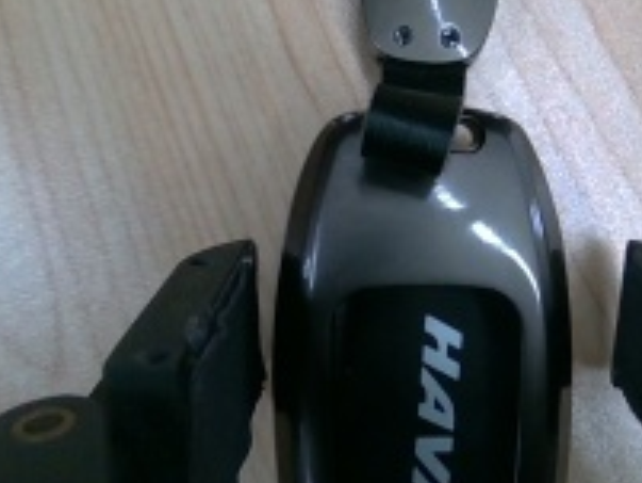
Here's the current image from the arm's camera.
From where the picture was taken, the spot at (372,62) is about 11 cm away.
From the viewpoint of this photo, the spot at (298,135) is 11 cm away.
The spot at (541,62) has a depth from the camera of 11 cm.
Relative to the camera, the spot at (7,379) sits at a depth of 12 cm.
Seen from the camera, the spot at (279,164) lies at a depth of 11 cm.
